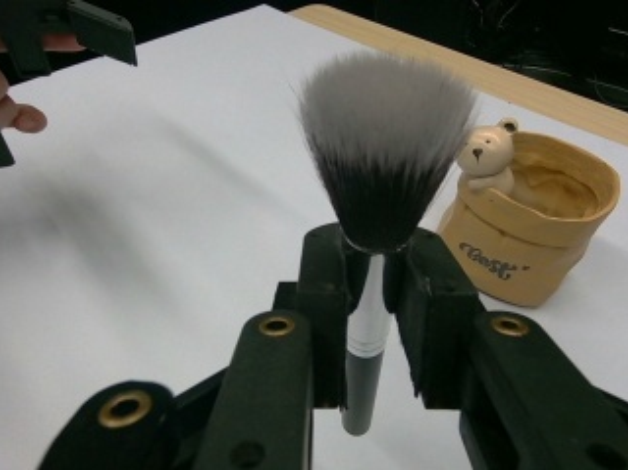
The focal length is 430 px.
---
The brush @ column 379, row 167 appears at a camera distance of 0.06 m.
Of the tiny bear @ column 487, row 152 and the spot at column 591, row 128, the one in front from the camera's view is the tiny bear @ column 487, row 152.
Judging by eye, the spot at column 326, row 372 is 0.07 m from the camera.
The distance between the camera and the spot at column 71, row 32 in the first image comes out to 0.25 m.
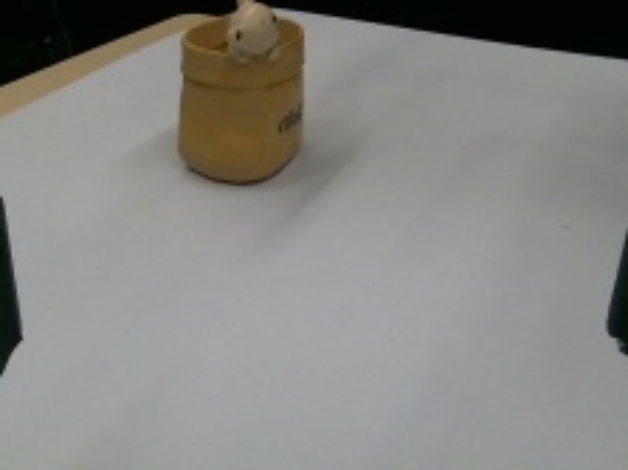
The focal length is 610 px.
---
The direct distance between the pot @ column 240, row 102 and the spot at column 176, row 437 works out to 0.18 m.
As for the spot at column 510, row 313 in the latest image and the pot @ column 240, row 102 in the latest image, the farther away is the pot @ column 240, row 102 in the latest image.
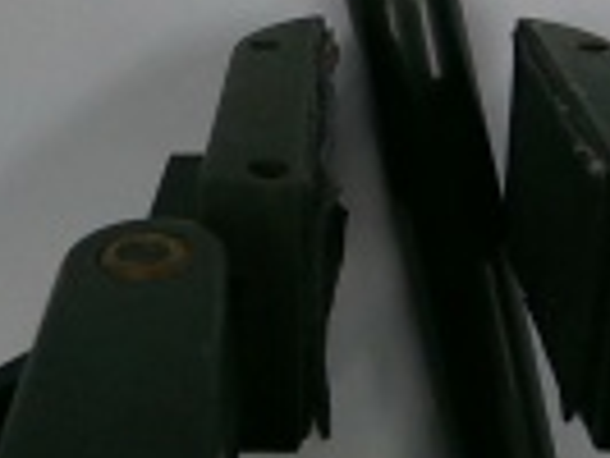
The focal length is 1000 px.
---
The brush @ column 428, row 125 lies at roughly 0.09 m from the camera.
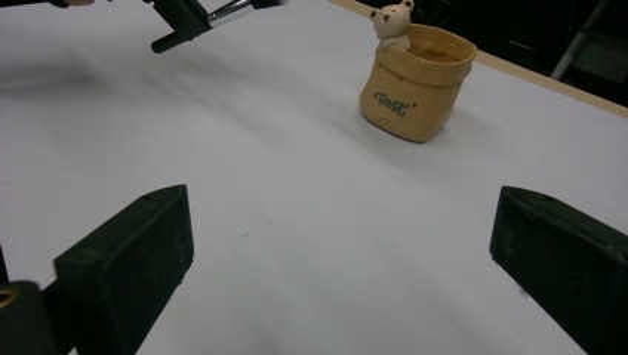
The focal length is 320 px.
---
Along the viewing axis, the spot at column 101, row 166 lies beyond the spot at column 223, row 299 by 0.07 m.
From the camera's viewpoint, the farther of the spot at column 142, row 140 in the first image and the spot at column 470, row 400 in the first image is the spot at column 142, row 140 in the first image.
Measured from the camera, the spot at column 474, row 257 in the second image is 0.31 m away.
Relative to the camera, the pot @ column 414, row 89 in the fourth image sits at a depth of 0.26 m.
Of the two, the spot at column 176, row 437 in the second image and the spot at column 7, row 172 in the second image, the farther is the spot at column 7, row 172 in the second image.
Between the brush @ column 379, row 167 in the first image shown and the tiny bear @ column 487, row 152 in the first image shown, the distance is 0.16 m.
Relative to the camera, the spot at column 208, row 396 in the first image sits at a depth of 0.06 m.
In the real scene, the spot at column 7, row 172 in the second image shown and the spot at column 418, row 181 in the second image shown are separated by 0.25 m, point to point.
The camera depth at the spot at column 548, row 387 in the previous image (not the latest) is 0.11 m.
